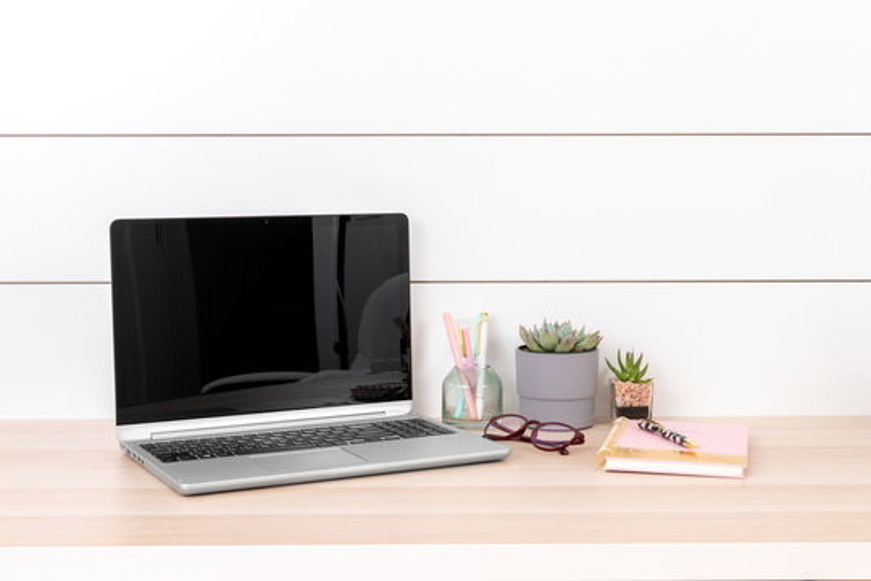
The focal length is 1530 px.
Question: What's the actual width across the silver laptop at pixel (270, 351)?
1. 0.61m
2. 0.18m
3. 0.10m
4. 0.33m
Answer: 4

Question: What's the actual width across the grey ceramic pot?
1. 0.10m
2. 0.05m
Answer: 1

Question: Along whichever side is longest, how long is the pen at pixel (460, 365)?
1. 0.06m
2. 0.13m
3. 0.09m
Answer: 2

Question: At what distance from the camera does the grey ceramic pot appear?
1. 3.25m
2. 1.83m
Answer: 2

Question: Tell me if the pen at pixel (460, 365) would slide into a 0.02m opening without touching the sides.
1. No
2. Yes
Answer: 2

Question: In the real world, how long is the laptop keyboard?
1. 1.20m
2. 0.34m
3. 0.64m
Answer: 2

